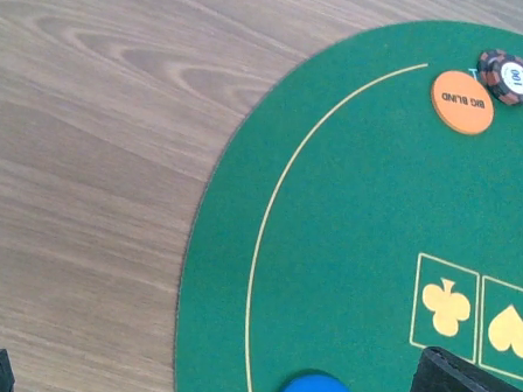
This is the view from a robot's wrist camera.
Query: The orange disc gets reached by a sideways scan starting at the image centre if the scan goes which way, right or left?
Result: right
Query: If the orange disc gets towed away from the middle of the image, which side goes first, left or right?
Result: right
